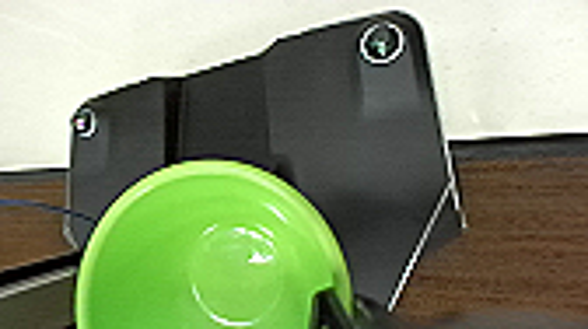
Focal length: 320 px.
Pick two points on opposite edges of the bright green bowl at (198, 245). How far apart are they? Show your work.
Actual size ≈ 12.1 cm
Opposite edges: (89, 245), (337, 245)
Size in pixels = 337 - 89 = 248 px
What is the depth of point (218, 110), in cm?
54.4
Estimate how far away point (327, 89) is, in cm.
43.7
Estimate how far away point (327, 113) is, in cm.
43.3
